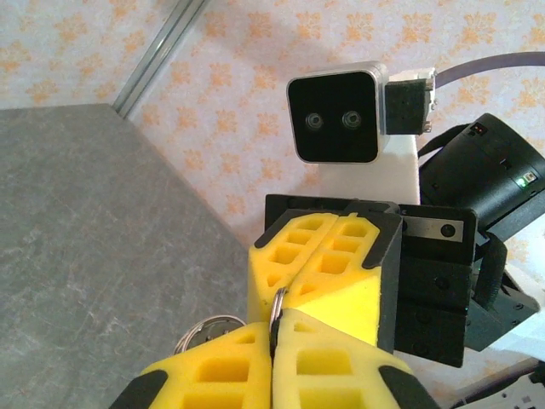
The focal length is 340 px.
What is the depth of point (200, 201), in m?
0.747
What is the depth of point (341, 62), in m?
0.618
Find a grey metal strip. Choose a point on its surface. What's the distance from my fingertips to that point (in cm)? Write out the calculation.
Where the fingertips would meet: pixel (272, 329), depth ≈ 9.4 cm
Grey metal strip: pixel (165, 46), depth ≈ 68.4 cm
Ahead = object depth − fingertip depth = 68.4 − 9.4 = 59.0 cm
Right of the fingertips ≈ -21.2 cm
Down from the fingertips ≈ -36.1 cm
Straight-line distance = √(ahead² + right² + down²) = √(59.0² + (-21.2)² + (-36.1)²) = 72.3 cm
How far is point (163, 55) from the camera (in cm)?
69.5
